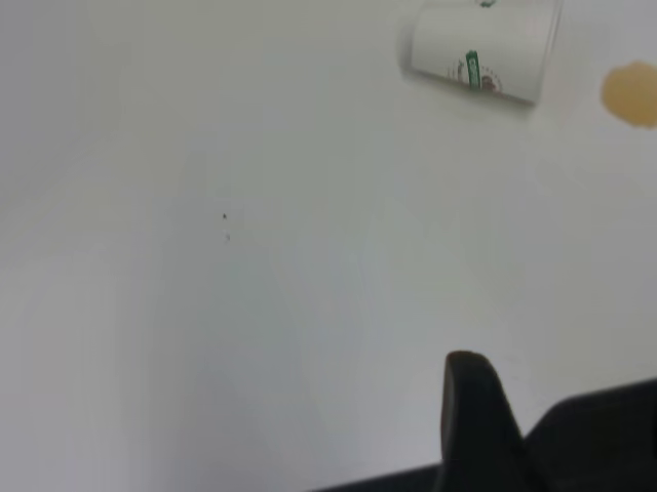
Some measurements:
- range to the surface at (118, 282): 53.4 cm
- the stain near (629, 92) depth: 59.1 cm
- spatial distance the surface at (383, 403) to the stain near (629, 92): 37.2 cm
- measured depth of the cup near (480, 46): 54.0 cm
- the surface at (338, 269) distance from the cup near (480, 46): 22.6 cm
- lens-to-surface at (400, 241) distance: 53.9 cm
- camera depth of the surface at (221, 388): 49.3 cm
